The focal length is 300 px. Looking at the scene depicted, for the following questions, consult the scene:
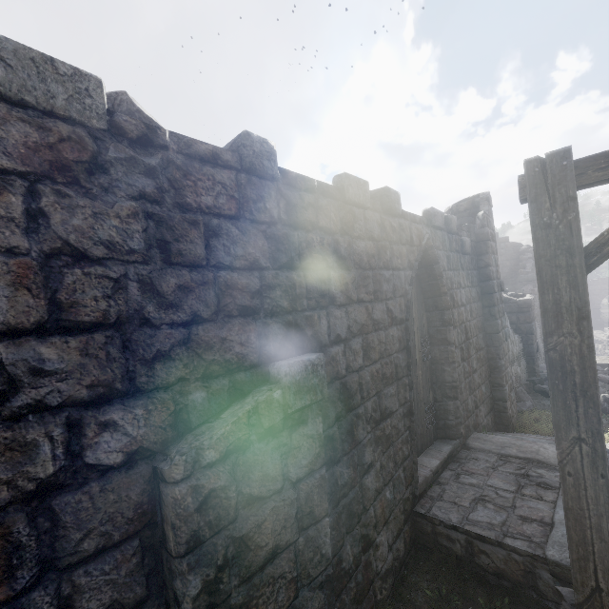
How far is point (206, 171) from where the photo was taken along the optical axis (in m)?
2.38

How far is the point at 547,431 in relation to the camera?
805 cm

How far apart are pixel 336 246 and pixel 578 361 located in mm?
2353

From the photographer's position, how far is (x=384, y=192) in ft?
14.3

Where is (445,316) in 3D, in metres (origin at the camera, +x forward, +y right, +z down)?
(6.31, 2.93, 0.25)

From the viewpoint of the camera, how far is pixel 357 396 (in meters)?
3.69

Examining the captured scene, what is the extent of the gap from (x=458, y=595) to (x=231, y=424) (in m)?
4.27

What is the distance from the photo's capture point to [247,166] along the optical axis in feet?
8.47

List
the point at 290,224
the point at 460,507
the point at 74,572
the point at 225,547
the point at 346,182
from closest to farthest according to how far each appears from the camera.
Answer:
the point at 74,572 < the point at 225,547 < the point at 290,224 < the point at 346,182 < the point at 460,507

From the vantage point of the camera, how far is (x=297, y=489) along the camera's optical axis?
246cm

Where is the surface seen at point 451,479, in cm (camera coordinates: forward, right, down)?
(539, 260, 309)

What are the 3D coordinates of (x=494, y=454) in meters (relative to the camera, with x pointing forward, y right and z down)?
(6.03, 3.76, 2.97)

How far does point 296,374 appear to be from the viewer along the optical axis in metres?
2.46

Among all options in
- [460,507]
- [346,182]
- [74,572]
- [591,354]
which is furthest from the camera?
[460,507]

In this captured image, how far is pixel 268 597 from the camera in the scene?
7.25ft

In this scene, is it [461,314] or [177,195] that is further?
[461,314]

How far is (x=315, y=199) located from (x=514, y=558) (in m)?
5.09

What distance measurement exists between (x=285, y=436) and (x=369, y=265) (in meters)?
2.51

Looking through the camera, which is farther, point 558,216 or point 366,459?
point 366,459

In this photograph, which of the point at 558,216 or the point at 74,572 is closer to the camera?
the point at 74,572

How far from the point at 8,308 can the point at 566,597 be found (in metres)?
4.52

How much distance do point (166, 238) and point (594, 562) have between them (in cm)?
388

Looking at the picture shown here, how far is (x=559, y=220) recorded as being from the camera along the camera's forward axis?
222 cm
